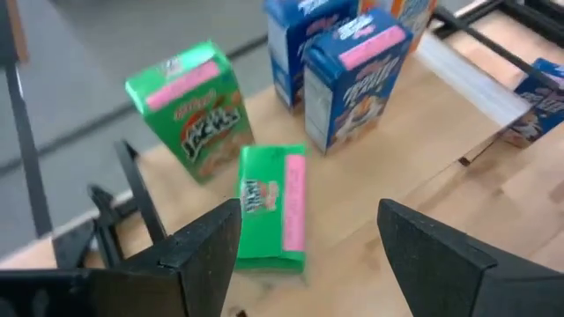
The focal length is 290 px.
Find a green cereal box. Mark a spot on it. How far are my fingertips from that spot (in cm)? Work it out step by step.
Where the fingertips would meet: pixel (310, 211), depth ~ 11.0 cm
Green cereal box: pixel (185, 93), depth ~ 19.8 cm
Forward = object depth - fingertip depth = 19.8 - 11.0 = 8.8 cm
Right of the fingertips ~ -7.9 cm
Down from the fingertips ~ -6.6 cm
Straight-line distance = sqrt(forward**2 + right**2 + down**2) = sqrt(8.8**2 + (-7.9)**2 + (-6.6)**2) = 13.5 cm
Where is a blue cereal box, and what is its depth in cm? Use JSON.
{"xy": [355, 56], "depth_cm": 19.9}
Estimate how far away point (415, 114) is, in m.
0.32
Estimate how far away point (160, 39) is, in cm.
184.2
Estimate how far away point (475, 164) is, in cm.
44.4
